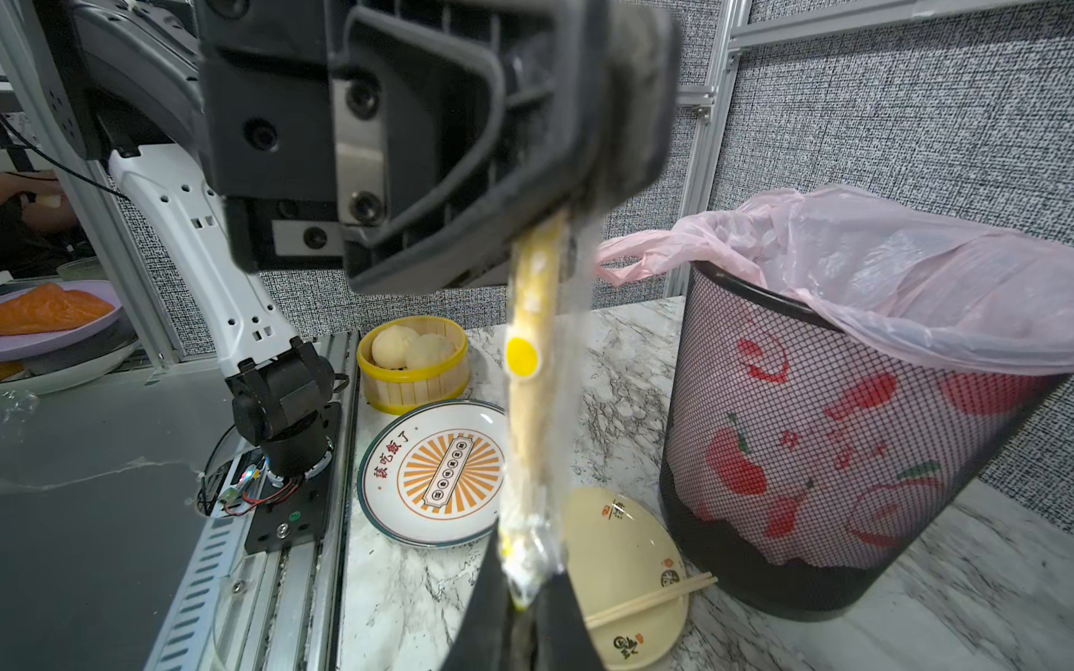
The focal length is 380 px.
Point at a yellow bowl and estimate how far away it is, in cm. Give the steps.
Position in the image: (397, 390)
Edge pixels: (362, 378), (467, 345)
Span in pixels = sqrt((467 - 362)^2 + (378 - 345)^2) = 110 px
Physical span ≈ 15.5 cm
Depth = focal length * physical span / span in pixels = 380 * 15.5 / 110 = 53.5 cm
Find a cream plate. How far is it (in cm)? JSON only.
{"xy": [430, 473], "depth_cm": 44.8}
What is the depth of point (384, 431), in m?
0.484
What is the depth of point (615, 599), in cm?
33.5
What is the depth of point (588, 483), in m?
0.444
